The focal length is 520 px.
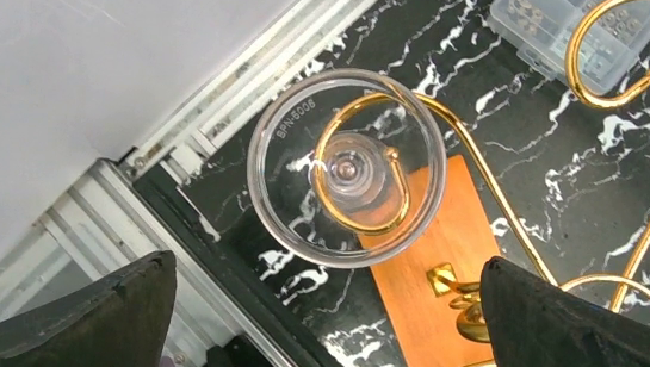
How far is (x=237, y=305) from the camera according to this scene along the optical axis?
1.695 ft

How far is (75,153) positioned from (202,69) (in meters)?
0.148

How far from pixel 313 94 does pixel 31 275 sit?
464 millimetres

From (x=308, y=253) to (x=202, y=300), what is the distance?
36.2cm

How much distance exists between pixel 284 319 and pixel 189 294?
9.8cm

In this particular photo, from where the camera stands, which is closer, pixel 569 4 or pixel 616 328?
pixel 616 328

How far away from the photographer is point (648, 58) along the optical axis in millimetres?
508

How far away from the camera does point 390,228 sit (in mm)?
182

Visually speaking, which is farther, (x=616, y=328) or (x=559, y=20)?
(x=559, y=20)

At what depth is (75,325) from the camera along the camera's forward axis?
0.303 ft

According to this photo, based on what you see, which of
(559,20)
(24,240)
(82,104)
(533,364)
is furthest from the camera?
(24,240)

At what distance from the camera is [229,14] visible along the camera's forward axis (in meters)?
0.486

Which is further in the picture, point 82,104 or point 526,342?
point 82,104

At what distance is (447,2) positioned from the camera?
1.709ft

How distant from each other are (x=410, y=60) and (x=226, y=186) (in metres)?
0.223

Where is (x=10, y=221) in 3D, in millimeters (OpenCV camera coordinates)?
(-294, 35, 482)

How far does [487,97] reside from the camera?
20.14 inches

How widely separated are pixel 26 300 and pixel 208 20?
33.5 centimetres

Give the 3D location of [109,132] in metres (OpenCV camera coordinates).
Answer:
(-0.205, -0.048, 0.494)

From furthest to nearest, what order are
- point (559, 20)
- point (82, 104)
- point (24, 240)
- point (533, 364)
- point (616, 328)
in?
1. point (24, 240)
2. point (559, 20)
3. point (82, 104)
4. point (533, 364)
5. point (616, 328)

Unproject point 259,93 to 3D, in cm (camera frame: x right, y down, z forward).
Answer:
(-6.6, -9.1, 53.1)

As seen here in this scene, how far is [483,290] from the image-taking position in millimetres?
146

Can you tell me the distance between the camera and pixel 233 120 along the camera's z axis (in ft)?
1.744
